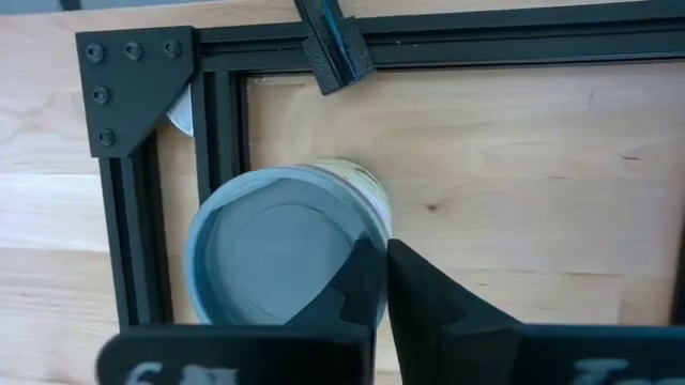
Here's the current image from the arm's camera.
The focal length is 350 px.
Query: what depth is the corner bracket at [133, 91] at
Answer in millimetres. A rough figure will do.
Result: Around 169 mm
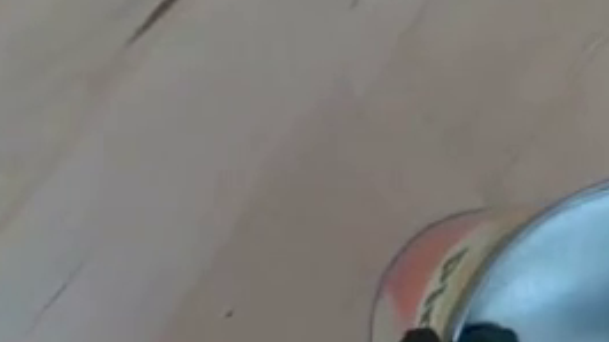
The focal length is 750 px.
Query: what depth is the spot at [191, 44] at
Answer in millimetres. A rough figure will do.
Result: Around 181 mm
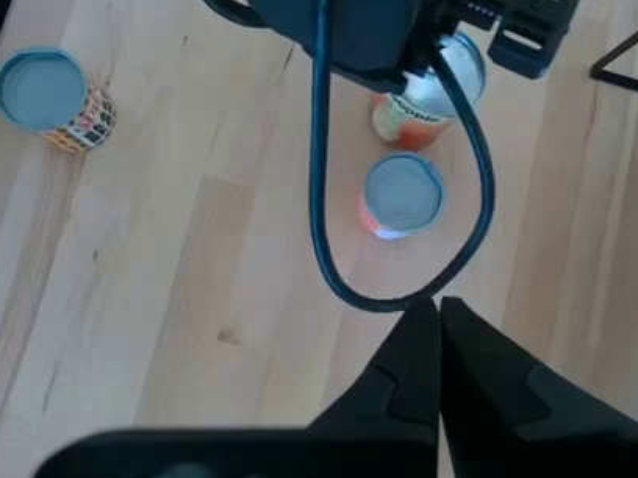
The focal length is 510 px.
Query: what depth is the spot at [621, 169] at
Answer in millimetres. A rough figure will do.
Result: Around 449 mm
